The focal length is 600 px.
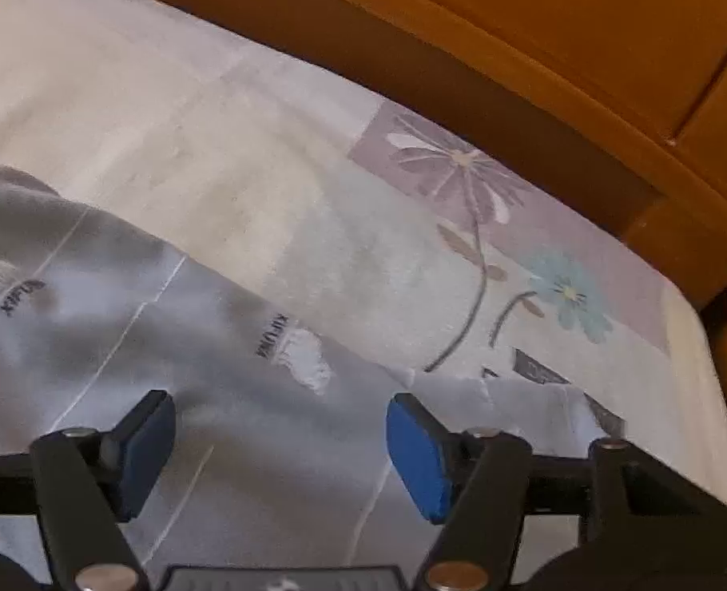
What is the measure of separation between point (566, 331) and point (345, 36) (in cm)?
23.1

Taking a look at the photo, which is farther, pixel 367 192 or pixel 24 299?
pixel 367 192

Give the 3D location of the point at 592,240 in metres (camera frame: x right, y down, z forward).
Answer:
(0.155, -0.035, 0.380)

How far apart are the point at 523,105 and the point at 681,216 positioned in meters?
0.14

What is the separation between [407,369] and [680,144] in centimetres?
27.2

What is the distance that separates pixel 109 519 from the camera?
7.0cm

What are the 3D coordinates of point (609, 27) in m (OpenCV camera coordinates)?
(0.163, -0.166, 0.330)

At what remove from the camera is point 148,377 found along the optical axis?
0.529ft

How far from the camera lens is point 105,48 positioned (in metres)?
0.29

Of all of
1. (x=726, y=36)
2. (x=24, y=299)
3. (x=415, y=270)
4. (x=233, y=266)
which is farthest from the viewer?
(x=726, y=36)

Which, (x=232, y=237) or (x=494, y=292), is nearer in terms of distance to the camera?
(x=232, y=237)

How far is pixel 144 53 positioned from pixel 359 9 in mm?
139

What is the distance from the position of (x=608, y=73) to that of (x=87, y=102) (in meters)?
0.31

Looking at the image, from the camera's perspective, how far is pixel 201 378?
6.64 inches

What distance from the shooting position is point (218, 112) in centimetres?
29.2

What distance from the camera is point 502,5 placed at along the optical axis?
13.32 inches

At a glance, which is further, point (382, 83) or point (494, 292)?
point (382, 83)

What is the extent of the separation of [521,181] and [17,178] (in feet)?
1.02

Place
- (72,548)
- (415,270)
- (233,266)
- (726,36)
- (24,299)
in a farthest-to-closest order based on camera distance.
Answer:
(726,36)
(415,270)
(233,266)
(24,299)
(72,548)

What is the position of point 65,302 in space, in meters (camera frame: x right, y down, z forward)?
(-0.086, 0.003, 0.159)

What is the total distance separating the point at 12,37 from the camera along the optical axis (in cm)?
26.4

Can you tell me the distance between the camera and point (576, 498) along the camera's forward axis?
0.304ft

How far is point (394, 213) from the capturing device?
298 millimetres
